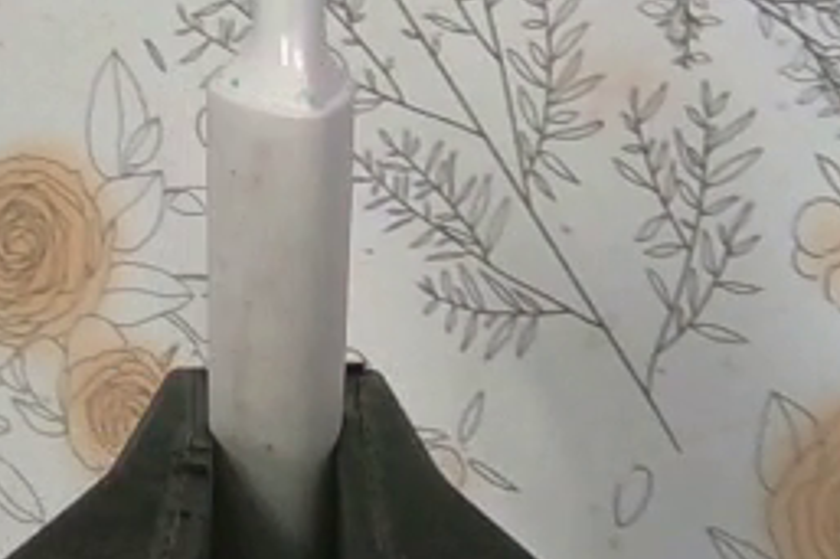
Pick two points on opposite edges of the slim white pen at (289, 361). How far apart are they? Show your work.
Actual span ≈ 1.2 cm
Edges: (210, 361), (344, 361)
Span in pixels = 344 - 210 = 134 px
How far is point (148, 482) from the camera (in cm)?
10.7
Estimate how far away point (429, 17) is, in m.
0.236
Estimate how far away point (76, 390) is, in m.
0.258
